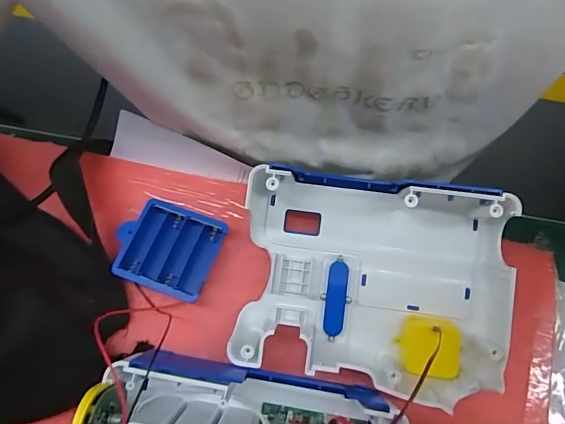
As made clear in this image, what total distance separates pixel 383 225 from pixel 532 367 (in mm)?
148

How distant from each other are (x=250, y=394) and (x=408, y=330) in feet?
0.39

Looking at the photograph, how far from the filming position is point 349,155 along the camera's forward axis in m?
0.36

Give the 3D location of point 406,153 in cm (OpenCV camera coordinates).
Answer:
(10.2, -4.9, 34.8)

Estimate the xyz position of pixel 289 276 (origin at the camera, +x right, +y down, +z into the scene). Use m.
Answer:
(0.006, 0.047, 0.324)

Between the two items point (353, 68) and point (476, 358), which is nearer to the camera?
point (353, 68)

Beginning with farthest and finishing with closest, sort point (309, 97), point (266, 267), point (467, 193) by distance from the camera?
point (266, 267)
point (309, 97)
point (467, 193)

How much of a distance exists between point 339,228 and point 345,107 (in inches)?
3.60

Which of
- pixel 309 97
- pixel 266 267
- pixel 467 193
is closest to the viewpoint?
pixel 467 193

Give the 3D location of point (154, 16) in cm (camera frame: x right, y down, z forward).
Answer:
(-6.9, -10.7, 23.1)

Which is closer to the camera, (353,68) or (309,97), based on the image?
(353,68)

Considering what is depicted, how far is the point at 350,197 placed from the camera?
1.079 ft

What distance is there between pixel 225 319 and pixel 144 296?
0.211 feet

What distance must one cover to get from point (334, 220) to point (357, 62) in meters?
0.12

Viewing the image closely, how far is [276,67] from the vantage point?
0.27 m

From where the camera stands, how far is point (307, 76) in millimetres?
282

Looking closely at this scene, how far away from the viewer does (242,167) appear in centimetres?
37.2

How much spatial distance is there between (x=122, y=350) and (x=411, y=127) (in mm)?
271

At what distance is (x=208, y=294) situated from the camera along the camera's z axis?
339 millimetres

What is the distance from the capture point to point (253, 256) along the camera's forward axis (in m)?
0.35

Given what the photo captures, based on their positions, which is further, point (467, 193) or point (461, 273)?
point (461, 273)

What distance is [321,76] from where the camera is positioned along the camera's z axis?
27.9 centimetres

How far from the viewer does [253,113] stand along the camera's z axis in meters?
0.32
